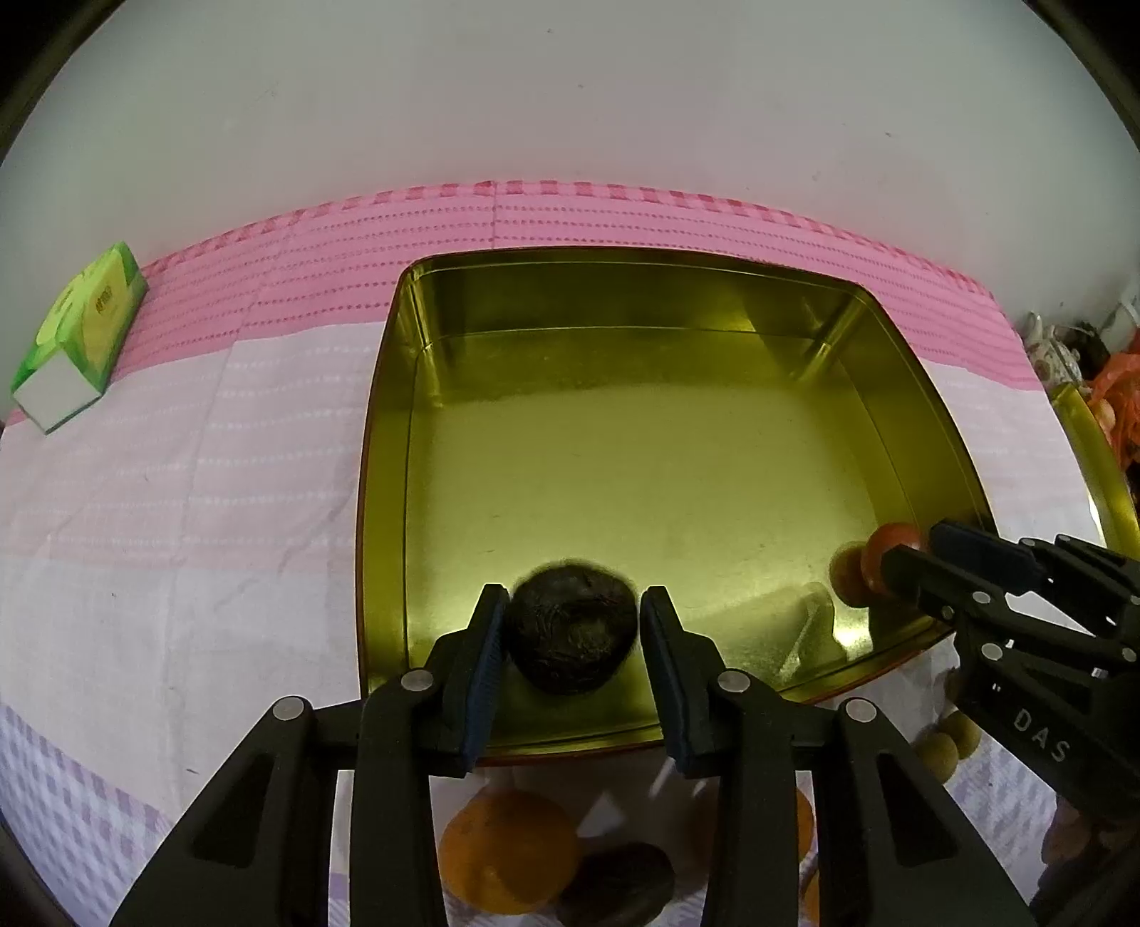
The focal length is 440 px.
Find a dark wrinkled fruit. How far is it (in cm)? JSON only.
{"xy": [571, 619], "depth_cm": 10.3}
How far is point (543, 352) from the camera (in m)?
0.196
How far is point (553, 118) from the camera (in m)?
0.234
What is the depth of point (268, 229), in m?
0.243
